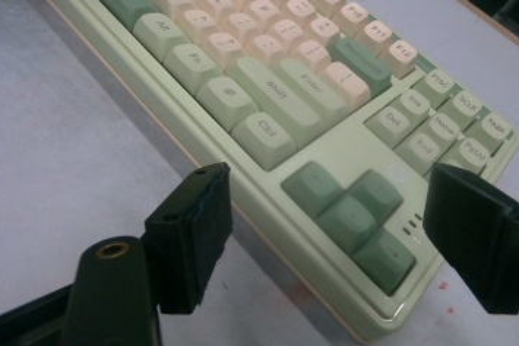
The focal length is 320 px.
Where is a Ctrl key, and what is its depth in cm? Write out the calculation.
Location: (259, 135)
Endpoints: (246, 120), (283, 160)
Span in pixels = √((283 - 246)² + (160 - 120)²) = 54 px
True span ≈ 2.2 cm
Distance from the camera = focal length · true span / span in pixels = 320 · 2.2 / 54 = 13.0 cm
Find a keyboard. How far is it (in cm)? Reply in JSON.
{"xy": [291, 92], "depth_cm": 14.4}
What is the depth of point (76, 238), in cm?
11.1
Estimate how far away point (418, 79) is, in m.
0.186
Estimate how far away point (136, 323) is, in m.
0.049
